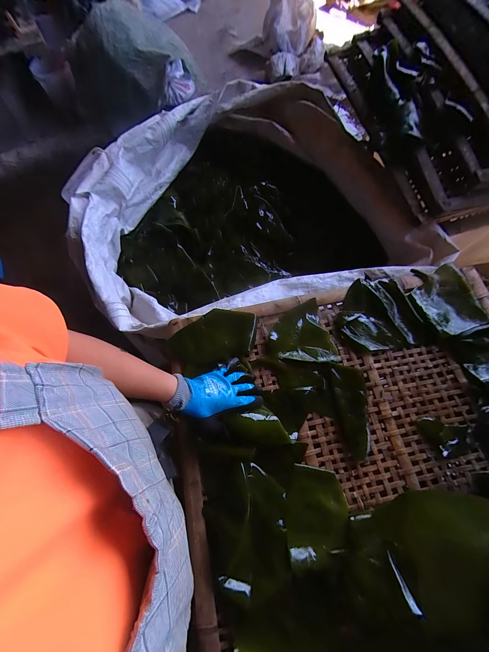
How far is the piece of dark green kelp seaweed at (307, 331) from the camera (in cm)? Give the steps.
Edges: (267, 347), (336, 347)
Real size ≈ 16.2 cm
Apparent size = 336 - 267 = 69 px
Focal length ≈ 250 px
Distance = focal length * real size / apparent size = 250 * 16.2 / 69 = 58.7 cm
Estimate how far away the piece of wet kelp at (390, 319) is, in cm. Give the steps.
Edges: (337, 328), (430, 328)
Real size ≈ 22.3 cm
Apparent size = 430 - 337 = 93 px
Distance = focal length * real size / apparent size = 250 * 22.3 / 93 = 59.9 cm
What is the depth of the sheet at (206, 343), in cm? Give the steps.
Edges: (170, 351), (256, 321)
Real size ≈ 20.8 cm
Apparent size = sqrt((256 - 170)^2 + (351 - 321)^2) = 91 px
Distance = focal length * real size / apparent size = 250 * 20.8 / 91 = 57.1 cm
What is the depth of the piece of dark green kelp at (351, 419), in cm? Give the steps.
Edges: (342, 365), (363, 461)
Real size ≈ 20.4 cm
Apparent size = sqrt((363 - 342)^2 + (461 - 365)^2) = 98 px
Distance = focal length * real size / apparent size = 250 * 20.4 / 98 = 52.0 cm
